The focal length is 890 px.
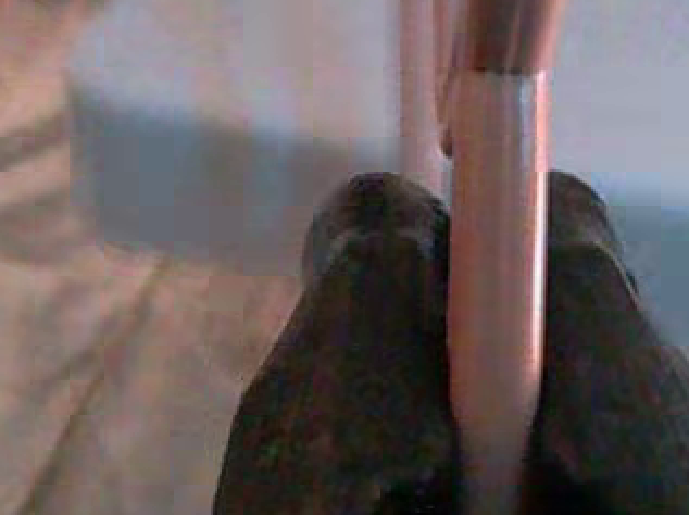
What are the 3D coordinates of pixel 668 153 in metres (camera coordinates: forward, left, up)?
(0.186, -0.070, 0.023)

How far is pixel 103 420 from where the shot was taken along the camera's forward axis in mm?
1032

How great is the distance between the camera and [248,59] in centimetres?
21.0

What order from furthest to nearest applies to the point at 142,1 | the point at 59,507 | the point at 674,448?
the point at 59,507
the point at 142,1
the point at 674,448

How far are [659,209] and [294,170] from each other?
0.077m

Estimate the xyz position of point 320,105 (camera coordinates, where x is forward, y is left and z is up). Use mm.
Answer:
(197, 5, 34)

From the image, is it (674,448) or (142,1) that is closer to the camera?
(674,448)

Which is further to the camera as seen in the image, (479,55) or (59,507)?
(59,507)

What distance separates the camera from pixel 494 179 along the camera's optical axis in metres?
0.065

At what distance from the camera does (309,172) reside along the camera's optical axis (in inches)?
7.55

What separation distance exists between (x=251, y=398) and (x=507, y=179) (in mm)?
25

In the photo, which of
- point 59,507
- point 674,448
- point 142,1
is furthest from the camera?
point 59,507

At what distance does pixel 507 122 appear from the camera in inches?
2.53

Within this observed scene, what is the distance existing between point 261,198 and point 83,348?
0.963 metres

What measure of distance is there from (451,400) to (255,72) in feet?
0.504

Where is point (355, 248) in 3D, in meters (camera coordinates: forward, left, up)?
(0.075, -0.001, 0.001)

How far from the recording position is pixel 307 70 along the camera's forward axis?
0.207 metres

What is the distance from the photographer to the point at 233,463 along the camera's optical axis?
0.209 ft

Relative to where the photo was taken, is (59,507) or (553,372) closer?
(553,372)

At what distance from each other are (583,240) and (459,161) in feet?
0.047

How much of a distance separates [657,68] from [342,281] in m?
0.167

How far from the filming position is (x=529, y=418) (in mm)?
63

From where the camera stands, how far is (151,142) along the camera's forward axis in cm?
19.7
